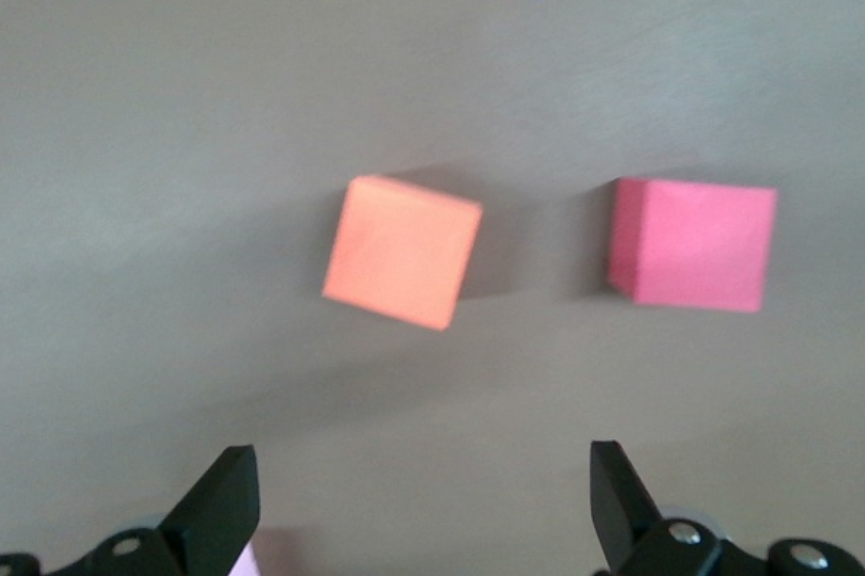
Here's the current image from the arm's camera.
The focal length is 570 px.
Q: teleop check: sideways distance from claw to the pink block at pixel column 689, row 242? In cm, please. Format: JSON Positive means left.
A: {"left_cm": -11.9}
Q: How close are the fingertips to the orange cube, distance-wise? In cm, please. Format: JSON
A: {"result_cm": 12.2}
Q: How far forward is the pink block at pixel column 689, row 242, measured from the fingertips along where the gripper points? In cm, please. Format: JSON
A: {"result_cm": 10.6}
